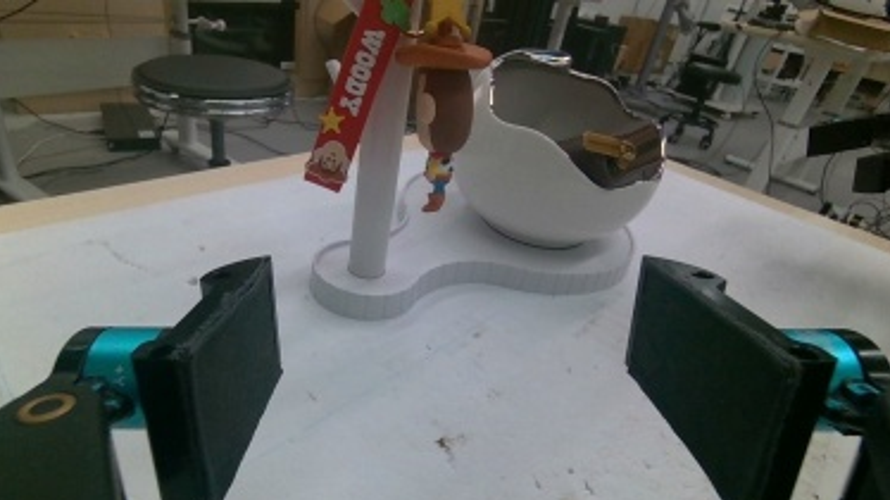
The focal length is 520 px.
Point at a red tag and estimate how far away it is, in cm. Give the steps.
Position in the image: (377, 32)
Endpoints: (336, 81), (373, 95)
Size in pixels = √((373 - 336)² + (95 - 81)²) = 40 px
Physical size ≈ 1.7 cm
Depth = focal length × physical size / size in pixels = 520 × 1.7 / 40 = 22.1 cm
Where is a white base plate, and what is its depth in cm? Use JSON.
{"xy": [448, 251], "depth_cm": 31.2}
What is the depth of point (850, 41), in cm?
206.3
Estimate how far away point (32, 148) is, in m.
1.82
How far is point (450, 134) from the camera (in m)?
0.21
